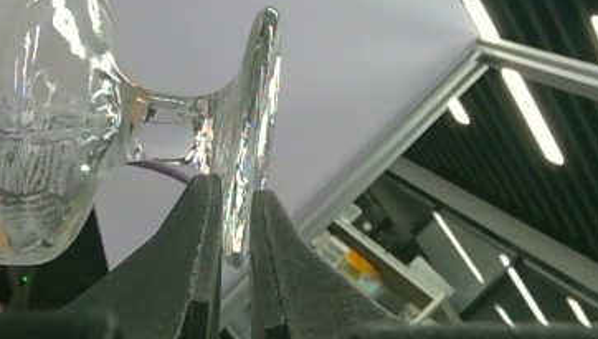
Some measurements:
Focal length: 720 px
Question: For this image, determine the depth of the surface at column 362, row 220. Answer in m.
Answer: 5.04 m

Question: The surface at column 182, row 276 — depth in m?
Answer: 0.09 m

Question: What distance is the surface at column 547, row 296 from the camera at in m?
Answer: 4.35 m

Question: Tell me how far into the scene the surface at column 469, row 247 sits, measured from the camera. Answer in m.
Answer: 4.67 m

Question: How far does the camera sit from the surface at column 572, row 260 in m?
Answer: 4.45 m

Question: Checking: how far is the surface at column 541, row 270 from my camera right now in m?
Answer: 4.44 m

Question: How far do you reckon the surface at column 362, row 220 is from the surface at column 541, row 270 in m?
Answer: 1.19 m

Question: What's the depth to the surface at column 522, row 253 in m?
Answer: 4.52 m

